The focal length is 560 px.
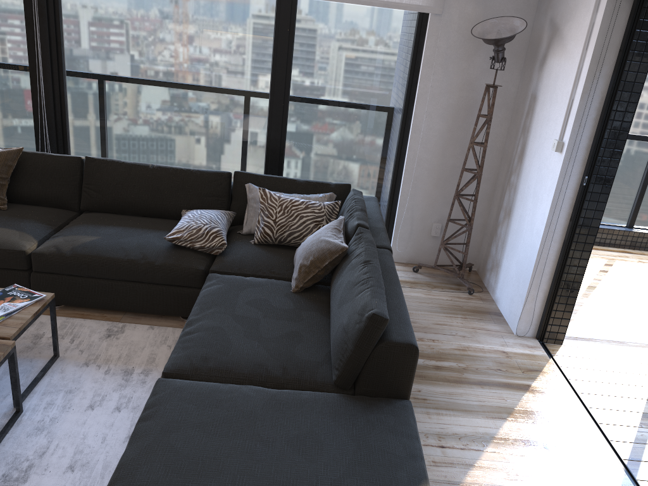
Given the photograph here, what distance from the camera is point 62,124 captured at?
4.05 metres

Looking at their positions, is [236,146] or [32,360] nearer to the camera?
[32,360]

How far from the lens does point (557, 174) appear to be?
313 cm

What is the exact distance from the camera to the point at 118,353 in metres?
2.84

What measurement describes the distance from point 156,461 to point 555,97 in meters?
2.86

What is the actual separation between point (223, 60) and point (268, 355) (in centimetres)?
242

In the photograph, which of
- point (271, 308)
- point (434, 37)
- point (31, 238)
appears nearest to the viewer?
point (271, 308)

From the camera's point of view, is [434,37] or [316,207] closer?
[316,207]

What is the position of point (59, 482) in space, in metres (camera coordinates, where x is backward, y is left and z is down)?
(-2.05, 0.97, 0.85)

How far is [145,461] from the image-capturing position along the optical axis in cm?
172

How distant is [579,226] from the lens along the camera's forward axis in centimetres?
321

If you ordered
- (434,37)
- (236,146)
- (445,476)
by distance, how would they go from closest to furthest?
(445,476), (434,37), (236,146)

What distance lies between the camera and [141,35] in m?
3.84

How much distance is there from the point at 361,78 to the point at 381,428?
269 centimetres

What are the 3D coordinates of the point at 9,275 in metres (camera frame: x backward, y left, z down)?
(-3.09, 1.73, 0.13)

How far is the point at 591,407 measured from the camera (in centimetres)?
293

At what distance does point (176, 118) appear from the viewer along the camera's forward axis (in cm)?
405

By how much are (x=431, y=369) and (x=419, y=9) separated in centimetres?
232

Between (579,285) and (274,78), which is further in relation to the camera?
(274,78)

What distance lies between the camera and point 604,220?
542cm

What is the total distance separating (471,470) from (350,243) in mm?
1206

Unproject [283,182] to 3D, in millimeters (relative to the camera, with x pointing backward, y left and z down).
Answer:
(-3666, 263, -451)

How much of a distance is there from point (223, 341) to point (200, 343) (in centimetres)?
9
